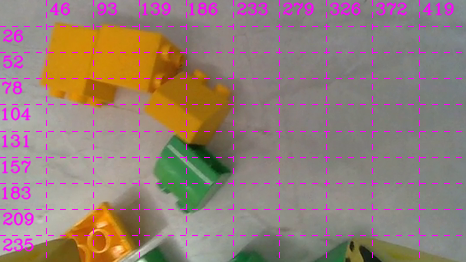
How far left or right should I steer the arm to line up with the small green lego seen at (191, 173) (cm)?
1.0 cm left
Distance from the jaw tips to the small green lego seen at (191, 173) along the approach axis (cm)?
7.4 cm
